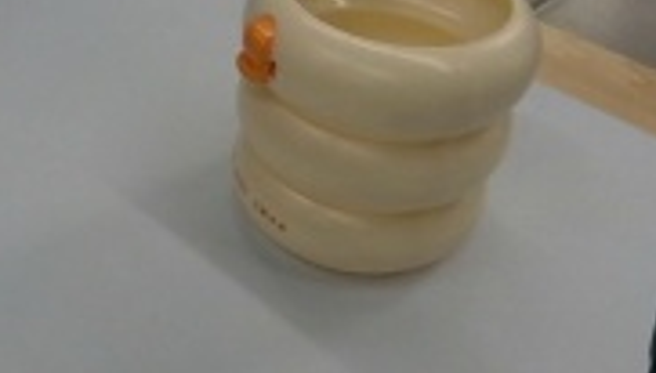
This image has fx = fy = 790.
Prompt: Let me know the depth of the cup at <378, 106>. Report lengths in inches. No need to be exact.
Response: roughly 10 in

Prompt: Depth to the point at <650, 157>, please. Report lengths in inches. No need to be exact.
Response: roughly 16 in

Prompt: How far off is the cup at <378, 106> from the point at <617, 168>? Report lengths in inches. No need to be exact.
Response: roughly 7 in

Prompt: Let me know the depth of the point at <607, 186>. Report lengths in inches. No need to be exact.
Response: roughly 15 in

